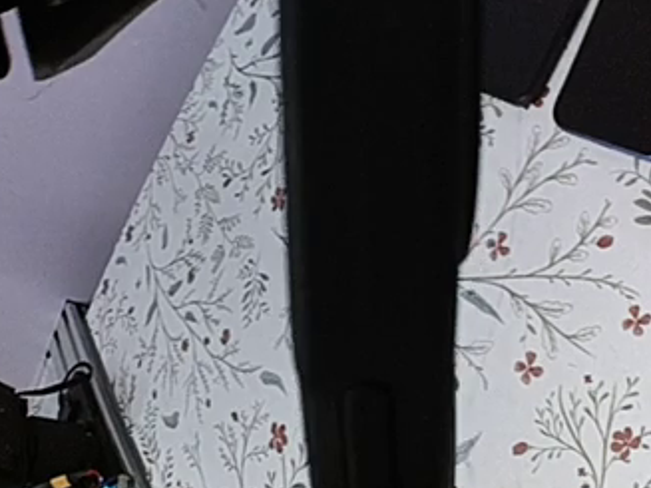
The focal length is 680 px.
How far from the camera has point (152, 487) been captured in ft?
1.67

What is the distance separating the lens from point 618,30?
28.2cm

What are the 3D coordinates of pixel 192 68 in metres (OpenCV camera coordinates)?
(-0.146, -0.186, 0.707)

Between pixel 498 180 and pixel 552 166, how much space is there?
31 mm

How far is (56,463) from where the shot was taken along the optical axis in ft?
1.78

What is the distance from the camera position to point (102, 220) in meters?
0.74

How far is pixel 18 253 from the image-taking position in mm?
704

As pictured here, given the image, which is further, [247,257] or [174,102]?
[174,102]

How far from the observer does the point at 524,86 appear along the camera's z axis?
321 millimetres

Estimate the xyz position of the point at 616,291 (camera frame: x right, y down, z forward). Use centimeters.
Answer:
(12.0, 2.1, 26.4)

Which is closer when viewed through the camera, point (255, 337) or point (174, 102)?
point (255, 337)

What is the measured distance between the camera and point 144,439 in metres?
0.53

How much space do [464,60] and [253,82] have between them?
0.53m

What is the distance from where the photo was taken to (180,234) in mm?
577

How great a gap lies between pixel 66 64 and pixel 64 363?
0.62m

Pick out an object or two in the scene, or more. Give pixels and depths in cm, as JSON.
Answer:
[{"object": "case", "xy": [369, 104], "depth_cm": 4.2}]

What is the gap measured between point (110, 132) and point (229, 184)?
0.781ft

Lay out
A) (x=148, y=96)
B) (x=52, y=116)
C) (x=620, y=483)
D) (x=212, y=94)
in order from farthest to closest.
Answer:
(x=148, y=96), (x=52, y=116), (x=212, y=94), (x=620, y=483)
